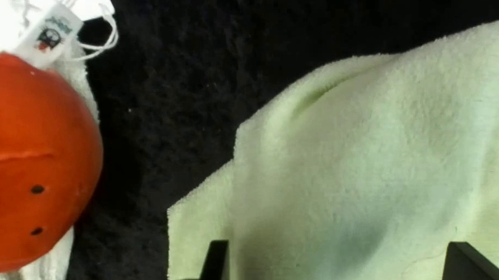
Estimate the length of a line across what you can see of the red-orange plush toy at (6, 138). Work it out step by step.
Physical size: about 7.9 cm
Edges: (6, 52), (6, 272)
Size in the image = 272 - 52 = 220 px
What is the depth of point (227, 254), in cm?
14.6
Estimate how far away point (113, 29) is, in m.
0.195
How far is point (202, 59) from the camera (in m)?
0.205
